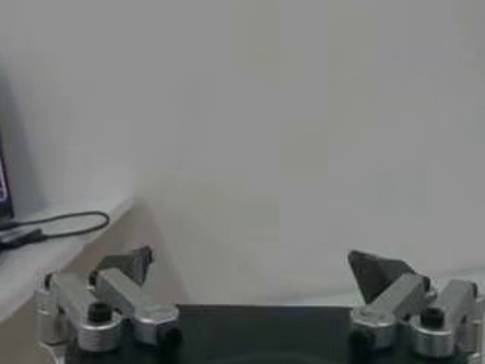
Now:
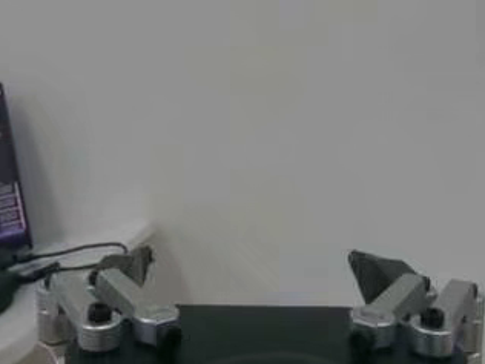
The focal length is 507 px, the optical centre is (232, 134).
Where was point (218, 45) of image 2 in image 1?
[205, 16]
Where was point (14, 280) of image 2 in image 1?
out of view
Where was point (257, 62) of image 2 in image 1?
[243, 34]
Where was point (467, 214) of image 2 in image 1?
[445, 190]
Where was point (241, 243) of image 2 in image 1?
[223, 215]
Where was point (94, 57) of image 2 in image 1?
[78, 25]
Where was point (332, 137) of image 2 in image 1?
[316, 112]
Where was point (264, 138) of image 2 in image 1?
[249, 112]
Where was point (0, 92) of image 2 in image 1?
out of view
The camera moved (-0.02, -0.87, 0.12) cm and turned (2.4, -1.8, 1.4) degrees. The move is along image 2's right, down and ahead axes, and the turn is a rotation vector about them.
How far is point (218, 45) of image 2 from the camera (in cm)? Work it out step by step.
Same point in image 1: (205, 16)
Lens distortion: small
Without the rotation = (205, 16) rotated by (-2.4, 1.8, -1.4) degrees = (219, 39)
Disparity in y = 39 - 45 = -6 px, too small to triangulate
Depth by eye ≈ 69.8 cm
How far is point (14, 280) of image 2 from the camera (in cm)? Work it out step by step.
Same point in image 1: out of view, so can't triangulate
Depth by eye ≈ 56.9 cm
